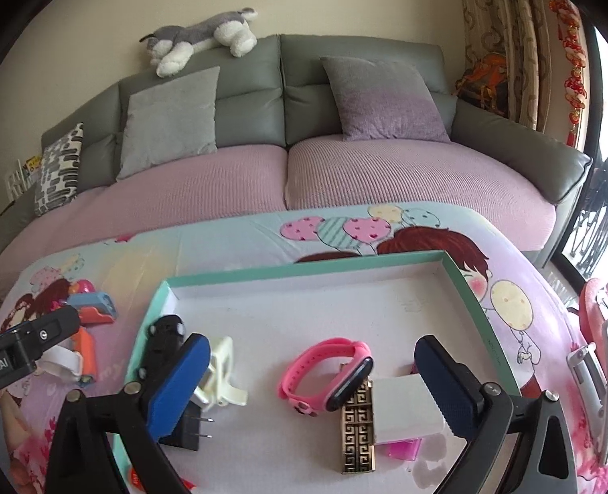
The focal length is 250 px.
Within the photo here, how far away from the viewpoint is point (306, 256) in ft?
0.920

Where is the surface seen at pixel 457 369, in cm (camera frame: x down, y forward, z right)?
(4.4, 7.0, 5.7)

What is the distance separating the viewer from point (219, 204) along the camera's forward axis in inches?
17.71

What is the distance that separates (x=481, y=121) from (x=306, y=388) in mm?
1118

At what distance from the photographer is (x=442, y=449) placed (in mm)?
105

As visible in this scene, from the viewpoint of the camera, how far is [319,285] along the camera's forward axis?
23.4 centimetres

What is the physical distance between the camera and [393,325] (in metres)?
0.195

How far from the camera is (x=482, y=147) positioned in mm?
700

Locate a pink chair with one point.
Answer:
(594, 342)

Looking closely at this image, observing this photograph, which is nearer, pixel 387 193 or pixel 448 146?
pixel 387 193

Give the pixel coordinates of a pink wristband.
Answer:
(330,372)

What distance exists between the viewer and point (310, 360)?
0.169 metres

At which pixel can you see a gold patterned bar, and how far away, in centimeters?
(358, 430), 12.0 centimeters

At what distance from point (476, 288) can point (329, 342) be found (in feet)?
0.558

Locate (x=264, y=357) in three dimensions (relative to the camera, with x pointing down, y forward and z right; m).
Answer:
(0.089, 0.183, -0.032)

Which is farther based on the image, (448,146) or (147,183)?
(448,146)

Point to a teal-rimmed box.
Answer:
(314, 270)

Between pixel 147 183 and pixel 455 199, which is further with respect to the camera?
pixel 147 183

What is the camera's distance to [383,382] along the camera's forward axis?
127mm

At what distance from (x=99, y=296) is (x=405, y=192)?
50.8 cm

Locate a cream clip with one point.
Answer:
(221, 374)

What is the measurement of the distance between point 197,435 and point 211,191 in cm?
46.0

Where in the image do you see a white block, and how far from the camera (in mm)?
(406, 410), 109 mm
